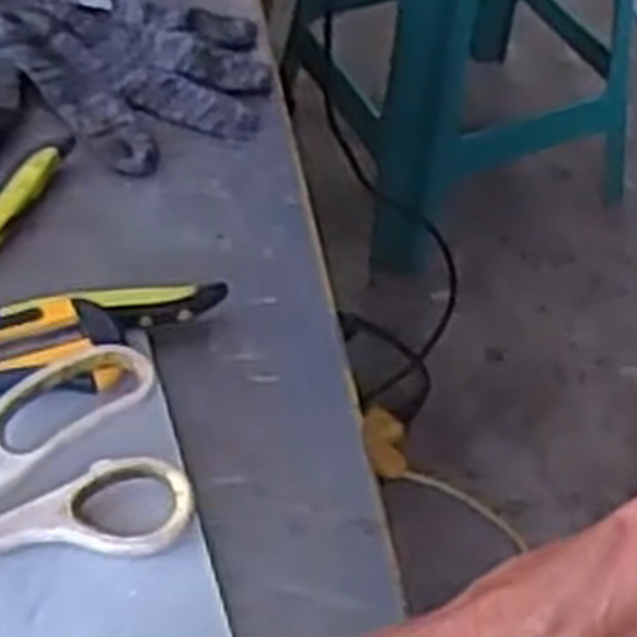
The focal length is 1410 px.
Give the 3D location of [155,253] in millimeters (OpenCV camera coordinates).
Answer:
(-78, -31, 680)

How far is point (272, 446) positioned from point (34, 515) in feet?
0.342

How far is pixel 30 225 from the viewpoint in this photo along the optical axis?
68.1 centimetres

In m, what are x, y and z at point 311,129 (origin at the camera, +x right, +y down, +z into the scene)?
(-0.010, -0.255, 1.883)

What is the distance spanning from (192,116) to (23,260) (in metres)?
0.133

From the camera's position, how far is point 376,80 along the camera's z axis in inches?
75.79

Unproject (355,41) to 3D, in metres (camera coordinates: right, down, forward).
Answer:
(0.049, -0.369, 1.861)

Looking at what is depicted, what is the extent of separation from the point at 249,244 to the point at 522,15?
1445 mm

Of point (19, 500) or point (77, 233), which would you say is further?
point (77, 233)

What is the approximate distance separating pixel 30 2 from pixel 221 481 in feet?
1.098

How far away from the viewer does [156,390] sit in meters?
0.586

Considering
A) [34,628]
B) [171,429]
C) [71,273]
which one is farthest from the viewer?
[71,273]

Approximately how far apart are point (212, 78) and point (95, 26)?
0.245 ft

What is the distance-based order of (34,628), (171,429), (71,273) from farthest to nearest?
(71,273) > (171,429) > (34,628)

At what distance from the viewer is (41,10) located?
0.780 meters

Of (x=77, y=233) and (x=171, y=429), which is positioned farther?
(x=77, y=233)

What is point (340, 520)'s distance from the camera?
0.578 meters

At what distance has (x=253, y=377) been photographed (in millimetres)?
630

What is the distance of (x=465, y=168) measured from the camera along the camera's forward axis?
177.5 centimetres

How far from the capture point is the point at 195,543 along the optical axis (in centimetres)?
56.0

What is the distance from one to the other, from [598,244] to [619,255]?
29mm

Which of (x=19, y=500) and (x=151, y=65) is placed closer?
(x=19, y=500)

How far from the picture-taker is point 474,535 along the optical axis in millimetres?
1443
